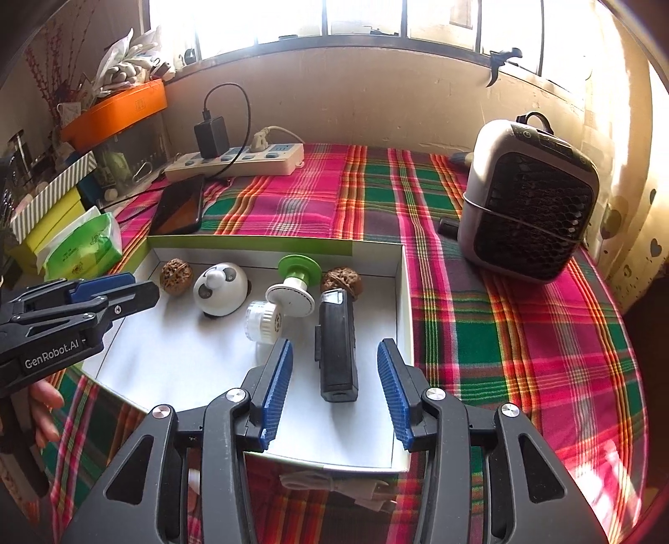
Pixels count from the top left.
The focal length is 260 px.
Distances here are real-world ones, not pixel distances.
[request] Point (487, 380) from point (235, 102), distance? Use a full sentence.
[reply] Point (235, 102) lies at a distance from point (487, 380) of about 592 mm.
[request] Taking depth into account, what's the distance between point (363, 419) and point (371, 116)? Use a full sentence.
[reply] Point (363, 419) and point (371, 116) are 475 mm apart.
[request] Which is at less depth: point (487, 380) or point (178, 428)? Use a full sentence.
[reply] Of point (487, 380) and point (178, 428), the camera is closer to point (178, 428).
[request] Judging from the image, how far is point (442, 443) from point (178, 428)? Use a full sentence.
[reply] Between point (442, 443) and point (178, 428), the distance is 79 mm.
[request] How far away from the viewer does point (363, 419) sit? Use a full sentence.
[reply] The distance between the lens and point (363, 419) is 133 mm.
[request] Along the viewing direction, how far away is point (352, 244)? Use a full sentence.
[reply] Measured from the camera, point (352, 244) is 185 mm away.
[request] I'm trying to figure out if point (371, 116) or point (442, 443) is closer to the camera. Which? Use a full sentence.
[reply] Out of point (371, 116) and point (442, 443), closest to the camera is point (442, 443).
